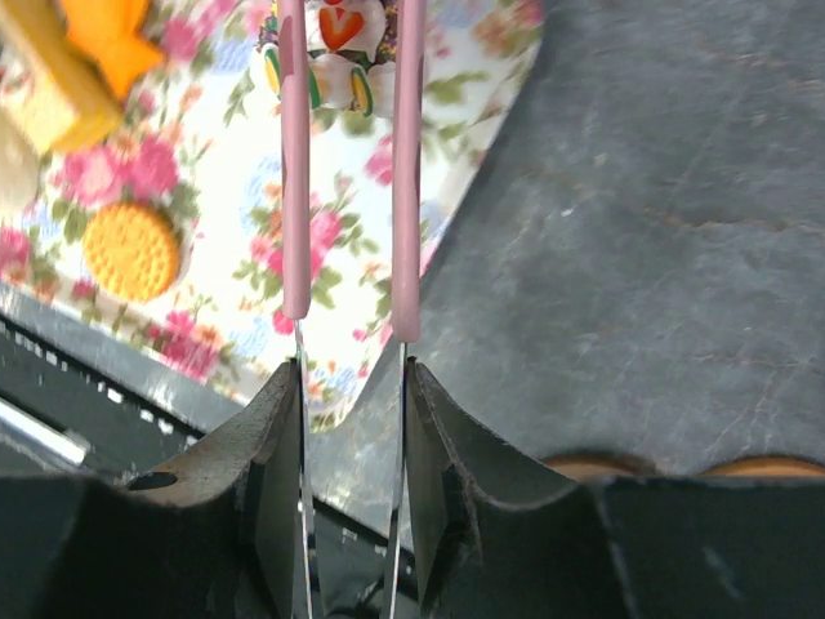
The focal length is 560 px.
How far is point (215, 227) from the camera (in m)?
0.262
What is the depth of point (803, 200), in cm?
21.6
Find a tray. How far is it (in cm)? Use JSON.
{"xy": [192, 157], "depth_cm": 25.3}
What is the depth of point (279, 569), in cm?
8.4
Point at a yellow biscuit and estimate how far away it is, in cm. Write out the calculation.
Position in the image: (130, 244)
Edge pixels: (110, 206), (154, 296)
Span in the image = √((154 - 110)² + (296 - 206)²) = 100 px
Physical span ≈ 4.6 cm
Distance from the camera = focal length × physical span / span in the image = 560 × 4.6 / 100 = 25.8 cm
